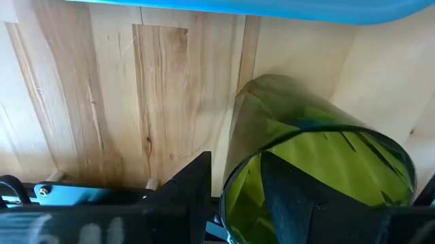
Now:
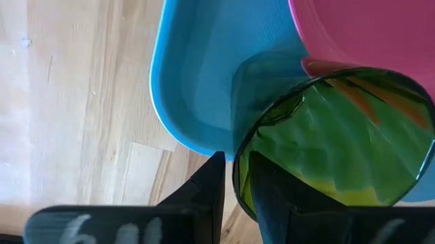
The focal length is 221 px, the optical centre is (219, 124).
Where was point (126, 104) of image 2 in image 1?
out of view
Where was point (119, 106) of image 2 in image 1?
out of view
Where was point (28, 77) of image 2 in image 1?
out of view
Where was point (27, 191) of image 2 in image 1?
out of view
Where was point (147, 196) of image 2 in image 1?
[27, 100]
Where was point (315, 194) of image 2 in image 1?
on the gripper
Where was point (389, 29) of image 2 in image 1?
out of view
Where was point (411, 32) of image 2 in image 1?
out of view
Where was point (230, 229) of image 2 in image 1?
[151, 137]
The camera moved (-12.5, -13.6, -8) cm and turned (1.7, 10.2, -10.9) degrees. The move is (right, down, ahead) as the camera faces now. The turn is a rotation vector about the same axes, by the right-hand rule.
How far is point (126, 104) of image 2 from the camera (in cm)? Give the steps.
In image 1: out of view, so can't triangulate
Estimated depth ≈ 20.0 cm
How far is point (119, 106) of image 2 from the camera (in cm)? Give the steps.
In image 1: out of view, so can't triangulate
Estimated depth ≈ 20.0 cm
